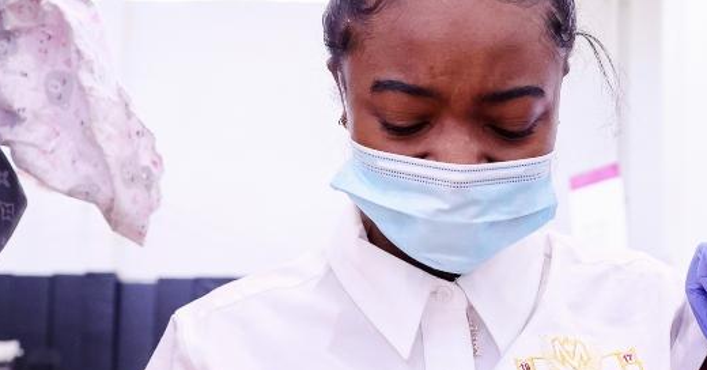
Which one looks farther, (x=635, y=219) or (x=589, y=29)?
(x=635, y=219)

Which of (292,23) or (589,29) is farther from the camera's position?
(292,23)

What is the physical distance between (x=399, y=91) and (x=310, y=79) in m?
9.66

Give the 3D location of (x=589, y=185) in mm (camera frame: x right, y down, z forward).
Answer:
(1364, 4, 6921)

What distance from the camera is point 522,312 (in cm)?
116

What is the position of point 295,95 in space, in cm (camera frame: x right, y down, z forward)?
(-50, -78, 1076)

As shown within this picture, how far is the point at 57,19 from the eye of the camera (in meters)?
1.23

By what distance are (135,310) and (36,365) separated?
2.79 feet

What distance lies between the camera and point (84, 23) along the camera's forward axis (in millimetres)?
1256

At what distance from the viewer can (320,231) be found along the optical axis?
35.0 feet

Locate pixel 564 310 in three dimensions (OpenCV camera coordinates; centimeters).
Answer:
(21, 12, 118)

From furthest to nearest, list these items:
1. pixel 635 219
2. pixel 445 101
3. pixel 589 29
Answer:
pixel 635 219
pixel 589 29
pixel 445 101

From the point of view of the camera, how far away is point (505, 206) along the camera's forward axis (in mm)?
1131

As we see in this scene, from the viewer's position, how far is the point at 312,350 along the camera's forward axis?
1.13 meters

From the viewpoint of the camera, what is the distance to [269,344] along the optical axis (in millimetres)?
1137

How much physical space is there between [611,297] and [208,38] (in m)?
9.78

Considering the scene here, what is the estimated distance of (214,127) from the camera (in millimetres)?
10809

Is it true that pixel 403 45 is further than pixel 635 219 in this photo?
No

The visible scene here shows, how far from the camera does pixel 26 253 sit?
1079 centimetres

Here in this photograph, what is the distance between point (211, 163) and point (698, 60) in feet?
14.5

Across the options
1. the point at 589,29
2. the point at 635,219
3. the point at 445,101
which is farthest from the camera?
the point at 635,219

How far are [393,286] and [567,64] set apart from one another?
1.00ft

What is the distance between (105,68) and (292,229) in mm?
9480
